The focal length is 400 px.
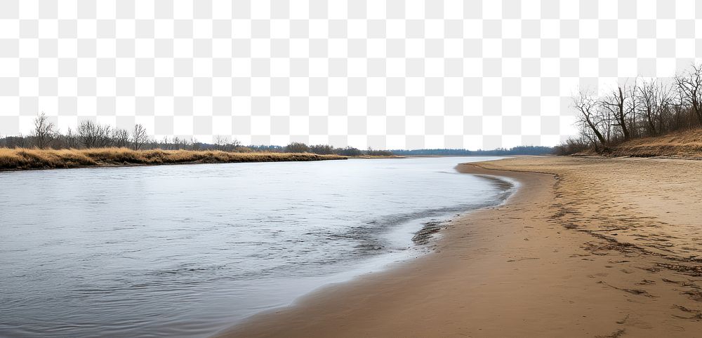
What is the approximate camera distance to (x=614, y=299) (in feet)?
12.3

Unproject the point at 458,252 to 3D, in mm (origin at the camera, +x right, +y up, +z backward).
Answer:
(1741, -1344, -6512)

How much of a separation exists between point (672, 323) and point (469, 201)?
11.8m

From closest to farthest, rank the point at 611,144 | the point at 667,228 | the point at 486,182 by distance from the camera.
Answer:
the point at 667,228 → the point at 486,182 → the point at 611,144

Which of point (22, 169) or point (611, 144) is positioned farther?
point (611, 144)

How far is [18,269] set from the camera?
5691mm

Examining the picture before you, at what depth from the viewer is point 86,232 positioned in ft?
28.3

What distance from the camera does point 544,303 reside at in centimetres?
379

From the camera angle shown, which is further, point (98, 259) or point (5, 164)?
point (5, 164)

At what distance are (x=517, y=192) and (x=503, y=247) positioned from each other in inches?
440

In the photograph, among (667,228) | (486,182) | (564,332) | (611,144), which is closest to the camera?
(564,332)

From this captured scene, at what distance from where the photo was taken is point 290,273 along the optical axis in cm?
570

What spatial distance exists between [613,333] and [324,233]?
631cm

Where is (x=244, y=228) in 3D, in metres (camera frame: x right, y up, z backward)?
(-2.48, -1.39, -9.41)

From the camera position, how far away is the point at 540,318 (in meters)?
3.44

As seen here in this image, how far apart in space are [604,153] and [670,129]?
8083mm

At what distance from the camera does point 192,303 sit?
4.36m

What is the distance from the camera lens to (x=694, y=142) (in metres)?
36.7

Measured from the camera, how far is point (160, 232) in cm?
877

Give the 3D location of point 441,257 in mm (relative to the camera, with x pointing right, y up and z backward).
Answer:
(1399, -1367, -6203)

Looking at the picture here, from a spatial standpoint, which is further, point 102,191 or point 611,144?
point 611,144

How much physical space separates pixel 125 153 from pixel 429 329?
58.0 meters

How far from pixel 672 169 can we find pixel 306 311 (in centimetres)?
2328
